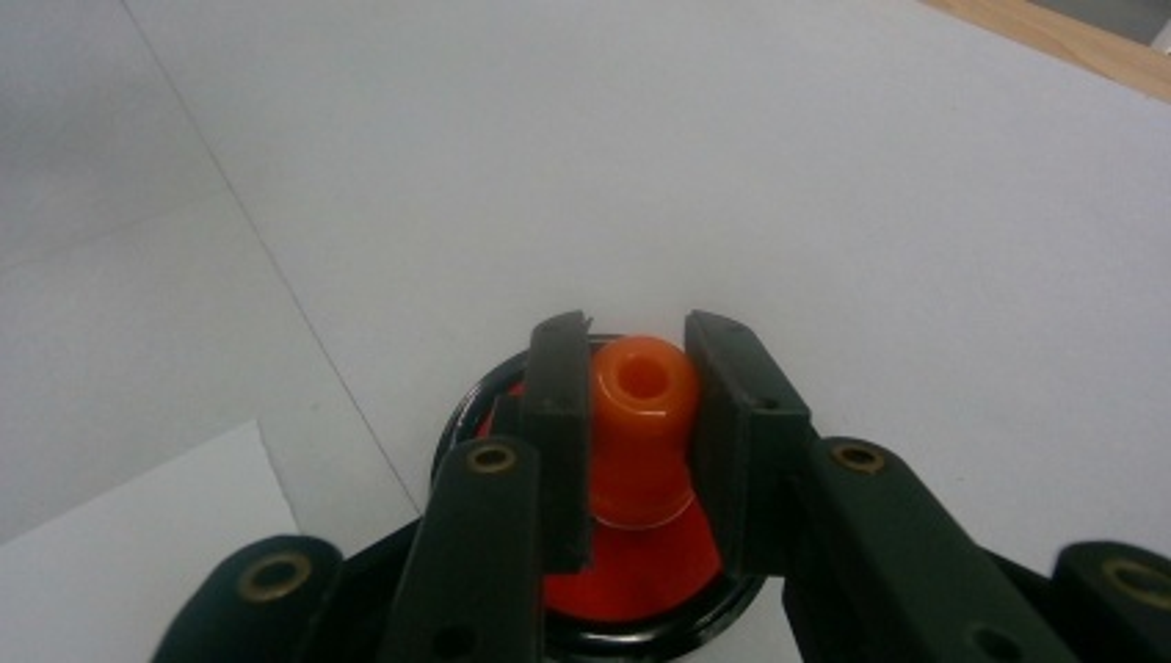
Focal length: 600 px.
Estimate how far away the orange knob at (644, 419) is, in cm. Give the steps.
True span ≈ 3.0 cm
Opposite edges: (644, 338), (644, 526)
Apparent span = 526 − 338 = 188 px
Distance = focal length × true span ÷ apparent span = 600 × 3.0 ÷ 188 = 9.6 cm
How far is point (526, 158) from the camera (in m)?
0.20
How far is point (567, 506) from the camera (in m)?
0.08
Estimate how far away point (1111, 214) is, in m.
0.19
